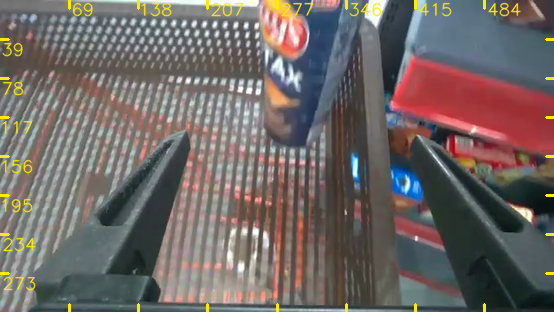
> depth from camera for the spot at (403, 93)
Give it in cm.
I'd say 21.1 centimeters.
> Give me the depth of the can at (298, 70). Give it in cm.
It's 18.5 centimeters away.
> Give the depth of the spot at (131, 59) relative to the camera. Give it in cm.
It's about 33.0 centimeters away.
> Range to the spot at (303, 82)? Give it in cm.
Maybe 19.3 centimeters.
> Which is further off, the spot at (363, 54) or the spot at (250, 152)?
The spot at (250, 152).
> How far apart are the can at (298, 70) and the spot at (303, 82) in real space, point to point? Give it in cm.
Just about 1.1 centimeters.
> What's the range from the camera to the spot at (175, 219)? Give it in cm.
It's about 27.7 centimeters away.
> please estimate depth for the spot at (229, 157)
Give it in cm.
Maybe 30.0 centimeters.
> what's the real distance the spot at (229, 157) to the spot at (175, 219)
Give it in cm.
I get 8.2 centimeters.
